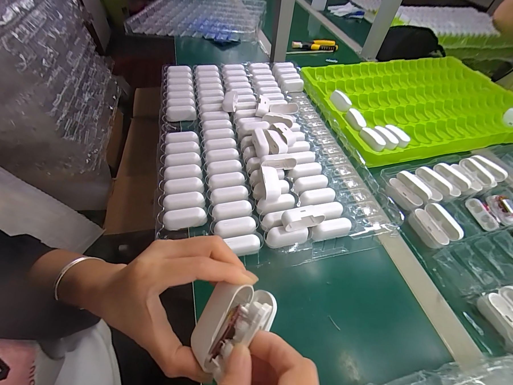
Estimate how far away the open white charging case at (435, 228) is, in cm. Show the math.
Edge pixels: (419, 208), (448, 244)
Actual size ~ 7.6 cm
Size in pixels = sqrt((448 - 419)**2 + (244 - 208)**2) = 46 px
Focal length ~ 220 px
Depth = focal length * actual size / size in pixels = 220 * 7.6 / 46 = 36.3 cm
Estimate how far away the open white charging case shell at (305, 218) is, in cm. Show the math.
Edge pixels: (282, 223), (323, 213)
Actual size ~ 6.3 cm
Size in pixels = sqrt((323 - 282)**2 + (223 - 213)**2) = 42 px
Depth = focal length * actual size / size in pixels = 220 * 6.3 / 42 = 33.0 cm
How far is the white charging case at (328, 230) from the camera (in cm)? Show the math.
Edge pixels: (311, 233), (351, 225)
Actual size ~ 6.5 cm
Size in pixels = sqrt((351 - 311)**2 + (233 - 225)**2) = 41 px
Depth = focal length * actual size / size in pixels = 220 * 6.5 / 41 = 34.9 cm
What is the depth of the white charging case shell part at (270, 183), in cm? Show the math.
Edge pixels: (269, 166), (273, 200)
Actual size ~ 5.6 cm
Size in pixels = sqrt((273 - 269)**2 + (200 - 166)**2) = 34 px
Depth = focal length * actual size / size in pixels = 220 * 5.6 / 34 = 36.2 cm
